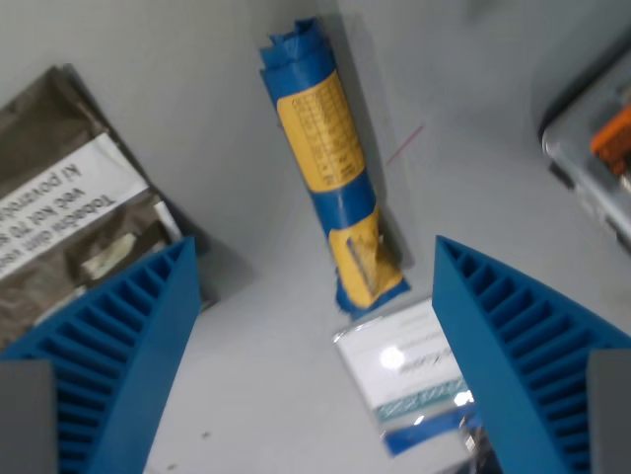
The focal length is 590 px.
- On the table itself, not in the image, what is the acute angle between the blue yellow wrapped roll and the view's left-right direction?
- Approx. 71°.
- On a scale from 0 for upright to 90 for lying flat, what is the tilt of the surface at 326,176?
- Approx. 72°.
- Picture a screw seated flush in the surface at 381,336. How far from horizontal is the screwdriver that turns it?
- Approx. 88°.
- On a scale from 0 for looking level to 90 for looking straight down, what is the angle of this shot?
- Approx. 67°.
